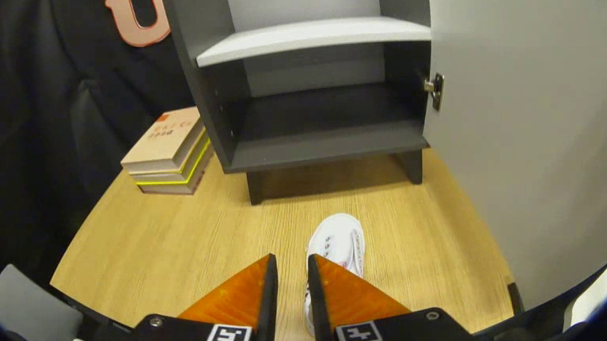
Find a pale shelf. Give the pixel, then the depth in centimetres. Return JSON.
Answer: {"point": [316, 39], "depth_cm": 28.7}
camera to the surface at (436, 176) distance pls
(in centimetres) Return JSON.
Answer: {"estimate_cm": 44.3}
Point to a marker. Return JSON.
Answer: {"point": null}
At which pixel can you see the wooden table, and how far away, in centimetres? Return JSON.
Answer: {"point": [158, 244], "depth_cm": 39.5}
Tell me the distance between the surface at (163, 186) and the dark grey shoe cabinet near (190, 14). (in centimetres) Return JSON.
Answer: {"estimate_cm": 39.1}
